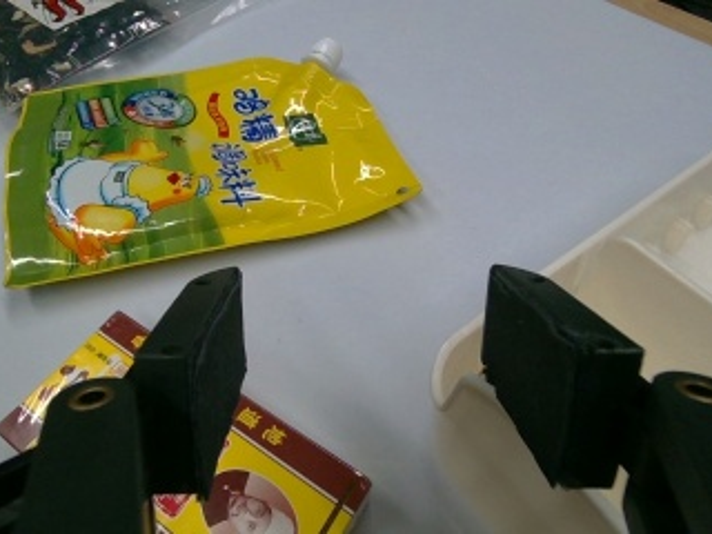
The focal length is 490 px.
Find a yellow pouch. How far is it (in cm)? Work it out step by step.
Pixel: (172, 165)
Edge pixels: (7, 193), (382, 127)
Span in pixels = √((382 - 7)² + (193 - 127)²) = 381 px
Real span ≈ 20.1 cm
Depth = focal length · real span / span in pixels = 490 · 20.1 / 381 = 25.9 cm
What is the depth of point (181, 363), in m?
0.068
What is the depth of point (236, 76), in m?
0.309
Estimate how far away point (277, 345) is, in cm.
21.1
